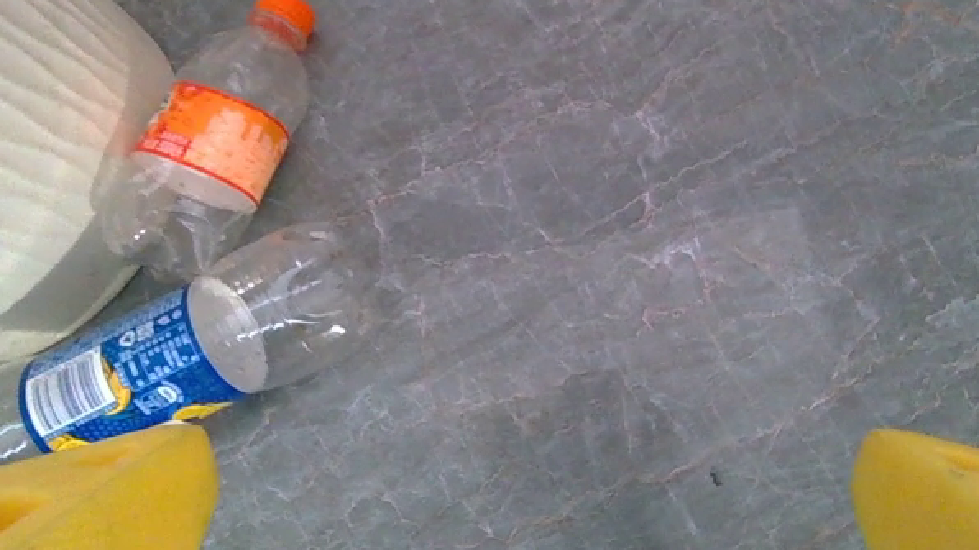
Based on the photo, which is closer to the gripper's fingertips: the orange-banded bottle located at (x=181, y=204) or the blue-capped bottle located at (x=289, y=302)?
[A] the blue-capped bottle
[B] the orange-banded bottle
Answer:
[A]
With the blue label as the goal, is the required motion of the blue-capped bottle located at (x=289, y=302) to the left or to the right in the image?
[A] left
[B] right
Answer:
[A]
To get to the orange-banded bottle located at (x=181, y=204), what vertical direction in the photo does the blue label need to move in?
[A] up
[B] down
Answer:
[A]
